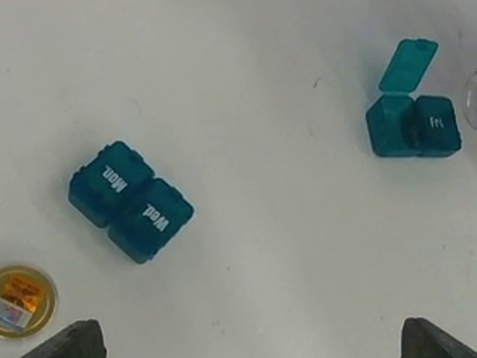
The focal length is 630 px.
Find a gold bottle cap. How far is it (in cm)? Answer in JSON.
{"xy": [16, 295], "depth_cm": 30.3}
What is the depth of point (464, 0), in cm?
48.8
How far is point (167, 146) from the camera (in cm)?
36.8
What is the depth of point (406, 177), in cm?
42.0
